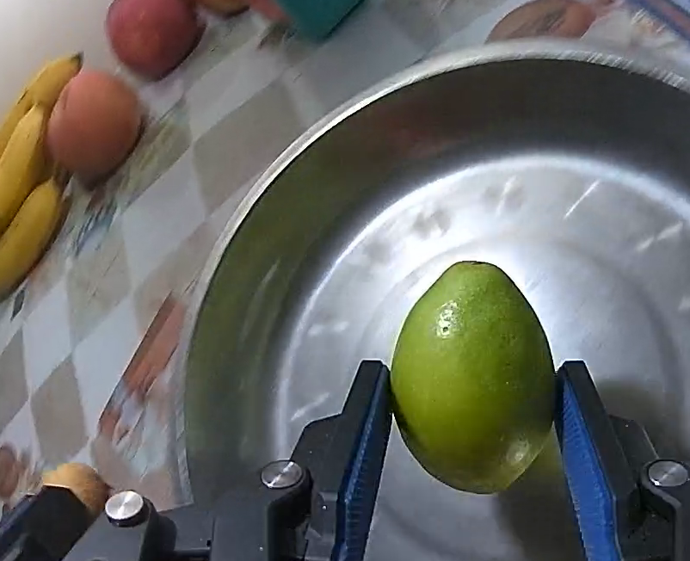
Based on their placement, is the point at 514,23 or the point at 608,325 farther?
the point at 514,23

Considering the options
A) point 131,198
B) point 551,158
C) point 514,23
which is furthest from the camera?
point 131,198

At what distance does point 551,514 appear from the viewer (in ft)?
0.457

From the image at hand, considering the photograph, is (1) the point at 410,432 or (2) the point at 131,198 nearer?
(1) the point at 410,432

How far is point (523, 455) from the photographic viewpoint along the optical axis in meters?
0.105

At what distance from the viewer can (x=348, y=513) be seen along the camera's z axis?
7.6 cm

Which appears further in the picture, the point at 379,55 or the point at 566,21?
the point at 379,55

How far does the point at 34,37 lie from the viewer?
1.189 ft

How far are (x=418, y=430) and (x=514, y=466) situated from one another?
0.023 metres

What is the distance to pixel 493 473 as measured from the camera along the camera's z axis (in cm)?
10.7

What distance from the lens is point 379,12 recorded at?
25.8cm

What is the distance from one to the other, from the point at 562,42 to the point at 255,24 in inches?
9.17

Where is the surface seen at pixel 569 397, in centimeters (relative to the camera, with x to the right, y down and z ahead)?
(4.4, 2.4, 9.8)

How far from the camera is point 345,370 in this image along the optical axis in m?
0.193

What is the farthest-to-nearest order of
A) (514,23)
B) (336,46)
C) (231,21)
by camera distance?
(231,21)
(336,46)
(514,23)

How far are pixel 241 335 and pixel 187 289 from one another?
0.066 meters

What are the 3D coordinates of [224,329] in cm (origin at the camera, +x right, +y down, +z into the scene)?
(-4.7, 1.9, 20.0)

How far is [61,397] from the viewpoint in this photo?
0.292 metres

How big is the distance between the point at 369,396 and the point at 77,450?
0.244 metres

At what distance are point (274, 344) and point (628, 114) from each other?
155mm

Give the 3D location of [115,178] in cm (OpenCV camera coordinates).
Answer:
(-16.1, -6.5, 33.7)

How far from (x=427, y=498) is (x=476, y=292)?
0.291 ft

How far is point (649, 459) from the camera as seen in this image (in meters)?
0.075
